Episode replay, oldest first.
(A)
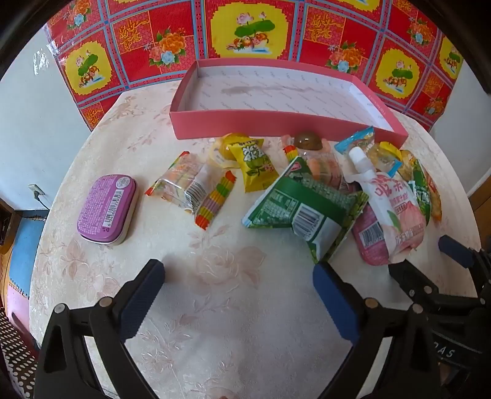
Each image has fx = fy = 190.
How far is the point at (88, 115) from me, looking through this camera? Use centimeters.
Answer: about 27.7 cm
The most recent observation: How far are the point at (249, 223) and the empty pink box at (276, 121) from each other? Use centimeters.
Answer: about 9.8 cm
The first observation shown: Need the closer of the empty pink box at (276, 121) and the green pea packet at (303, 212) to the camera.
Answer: the green pea packet
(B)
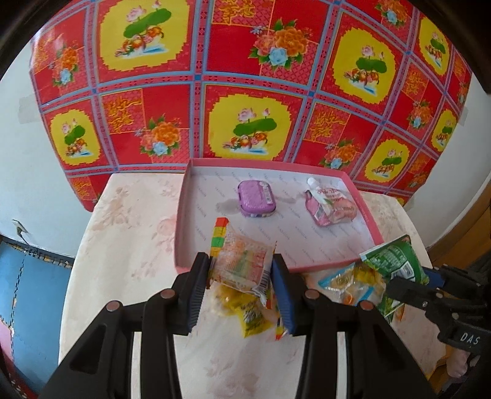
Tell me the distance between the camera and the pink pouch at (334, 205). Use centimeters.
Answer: about 24.6 cm
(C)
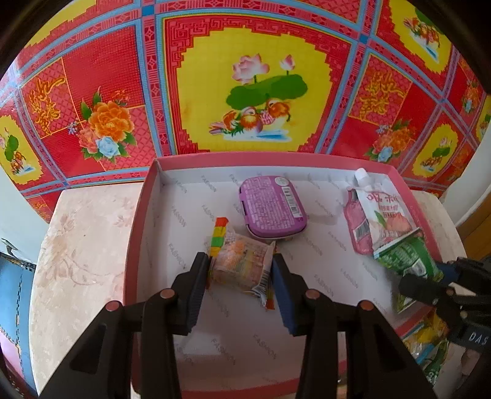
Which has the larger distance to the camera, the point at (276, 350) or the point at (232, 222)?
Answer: the point at (232, 222)
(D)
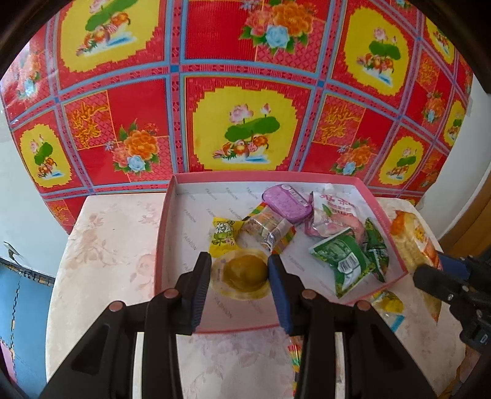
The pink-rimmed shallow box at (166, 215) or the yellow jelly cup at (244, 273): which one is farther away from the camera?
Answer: the pink-rimmed shallow box
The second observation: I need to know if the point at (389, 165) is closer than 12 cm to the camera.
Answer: no
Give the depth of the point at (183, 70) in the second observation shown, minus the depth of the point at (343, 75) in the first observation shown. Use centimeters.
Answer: -5.5 cm
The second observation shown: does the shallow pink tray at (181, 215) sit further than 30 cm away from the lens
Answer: no
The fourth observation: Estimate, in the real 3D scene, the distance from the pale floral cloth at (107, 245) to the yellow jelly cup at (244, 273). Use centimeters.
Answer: about 16.1 cm
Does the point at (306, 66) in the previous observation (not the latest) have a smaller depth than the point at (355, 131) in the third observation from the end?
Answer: yes
